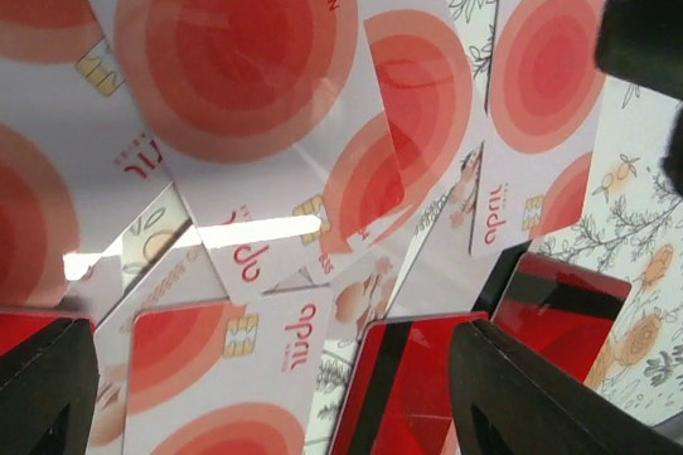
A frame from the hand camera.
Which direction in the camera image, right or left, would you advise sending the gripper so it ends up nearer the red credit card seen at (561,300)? right
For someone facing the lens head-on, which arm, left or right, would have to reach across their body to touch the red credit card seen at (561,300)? right
